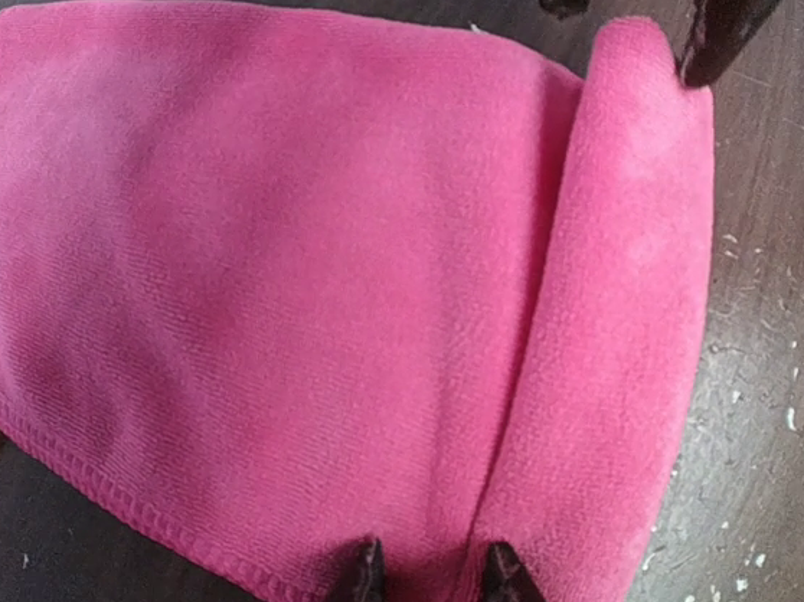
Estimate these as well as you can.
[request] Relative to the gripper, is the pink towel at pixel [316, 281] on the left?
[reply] Yes.
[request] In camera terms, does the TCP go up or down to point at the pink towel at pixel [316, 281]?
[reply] Up.
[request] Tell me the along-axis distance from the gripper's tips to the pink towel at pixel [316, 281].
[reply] 0.033 meters.
